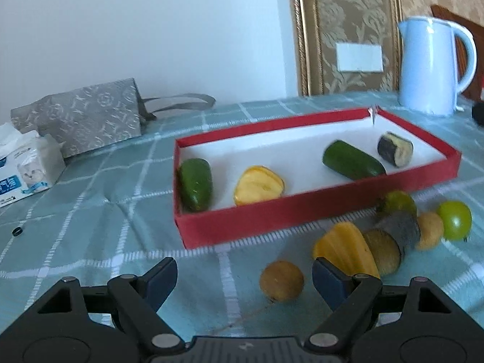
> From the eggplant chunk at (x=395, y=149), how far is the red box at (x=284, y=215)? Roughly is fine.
Around 17 centimeters.
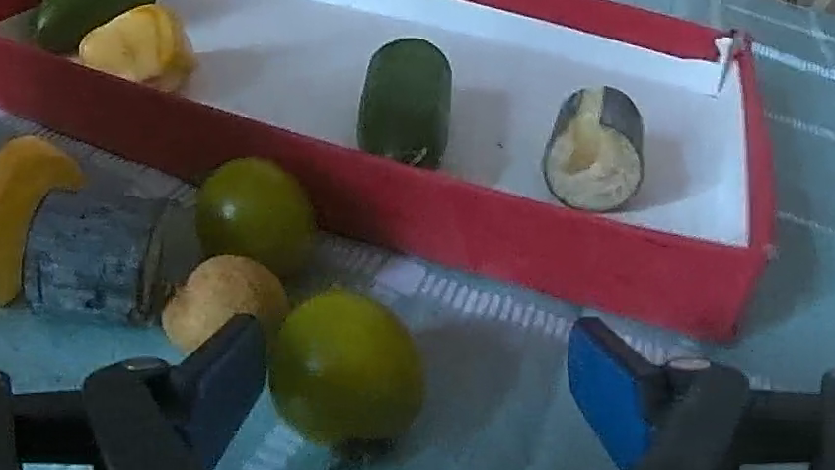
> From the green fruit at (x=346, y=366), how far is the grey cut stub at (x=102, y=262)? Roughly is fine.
Around 7 centimeters.
